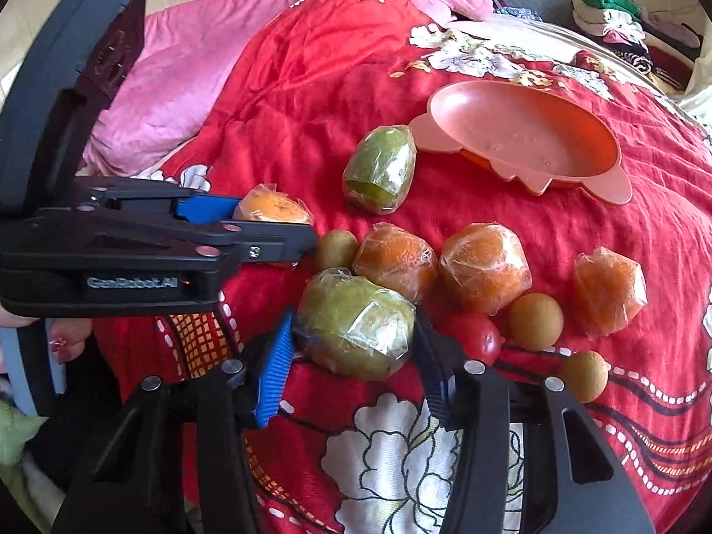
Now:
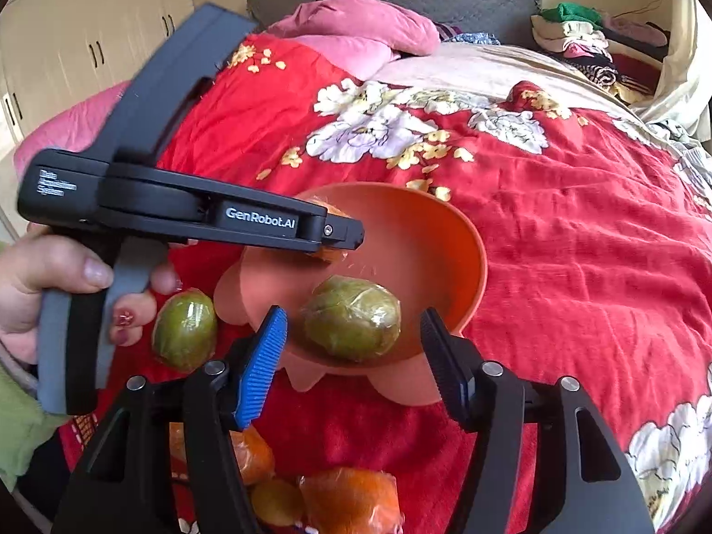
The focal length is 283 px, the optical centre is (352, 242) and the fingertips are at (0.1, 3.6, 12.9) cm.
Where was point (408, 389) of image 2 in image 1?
[617, 190]
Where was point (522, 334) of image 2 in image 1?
[643, 190]
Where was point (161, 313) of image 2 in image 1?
[366, 142]
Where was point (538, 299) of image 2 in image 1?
[642, 176]
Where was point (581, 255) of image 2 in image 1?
[655, 163]
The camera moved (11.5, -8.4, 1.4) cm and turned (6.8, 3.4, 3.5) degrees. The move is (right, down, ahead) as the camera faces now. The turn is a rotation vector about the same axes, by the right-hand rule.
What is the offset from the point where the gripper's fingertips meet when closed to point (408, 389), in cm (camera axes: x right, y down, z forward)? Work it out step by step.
Same point in image 1: (617, 190)
Lens distortion: too large to triangulate
Depth ≈ 11.3 cm
Right of the camera ≈ 2.5 cm
Down from the camera ≈ 6.6 cm
From the fingertips = (right, down, depth) - fingertips = (2.5, 6.6, 11.3) - (0.1, 3.6, 12.9) = (2.4, 3.0, -1.6) cm
If I closed now, would that point be between the fingertips? no
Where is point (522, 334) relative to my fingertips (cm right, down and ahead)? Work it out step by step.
Same point in image 1: (643, 190)
Lens distortion: too large to triangulate
Depth ≈ 12.3 cm
Right of the camera ≈ 8.9 cm
Down from the camera ≈ 4.8 cm
From the fingertips = (right, down, depth) - fingertips = (8.9, 4.8, 12.3) - (0.1, 3.6, 12.9) = (8.8, 1.2, -0.6) cm
If I closed now, would that point be between the fingertips? no
